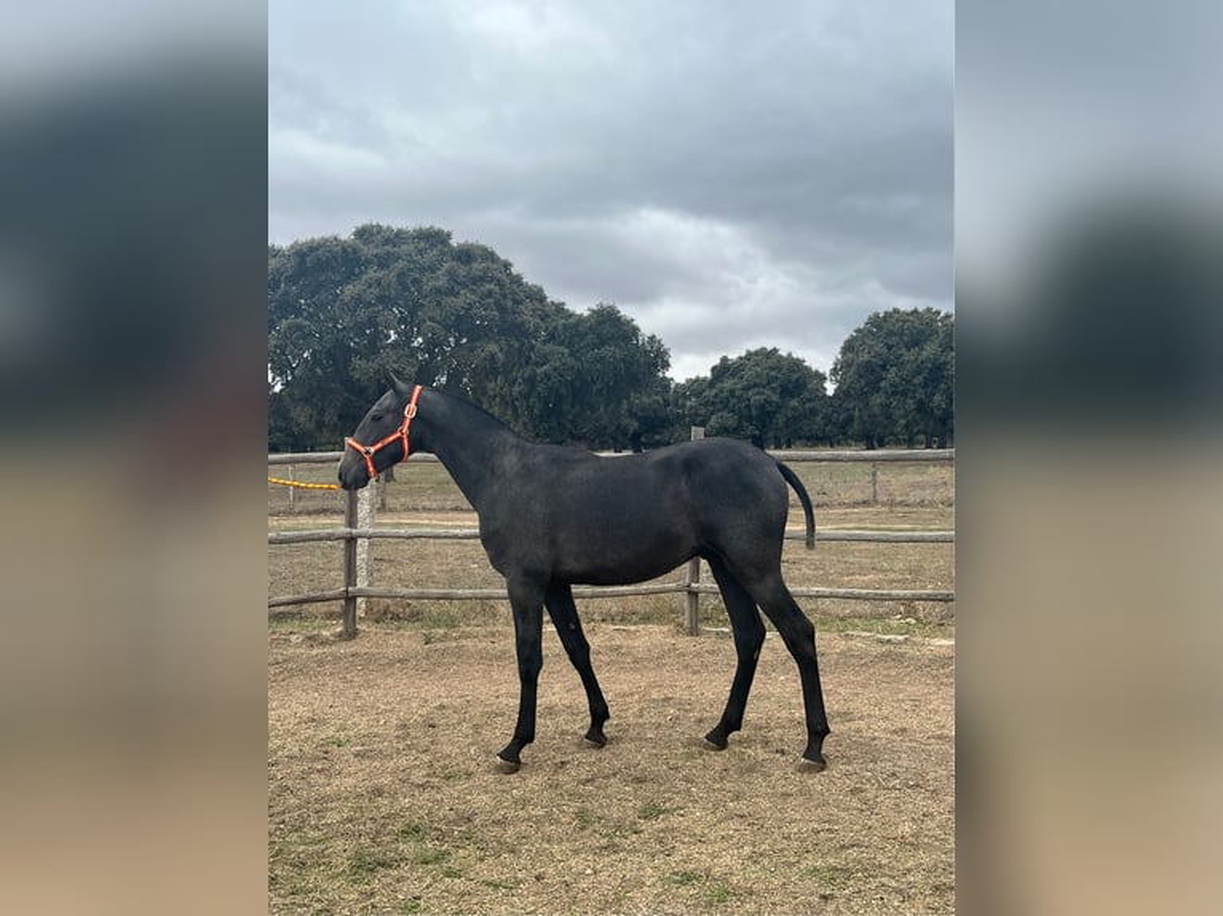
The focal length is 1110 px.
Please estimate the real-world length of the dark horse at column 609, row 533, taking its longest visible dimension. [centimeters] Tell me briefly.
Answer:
The longest measurement of the dark horse at column 609, row 533 is around 182.5 cm.
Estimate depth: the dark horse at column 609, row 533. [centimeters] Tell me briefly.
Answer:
Measured from the camera, the dark horse at column 609, row 533 is 406.3 cm away.
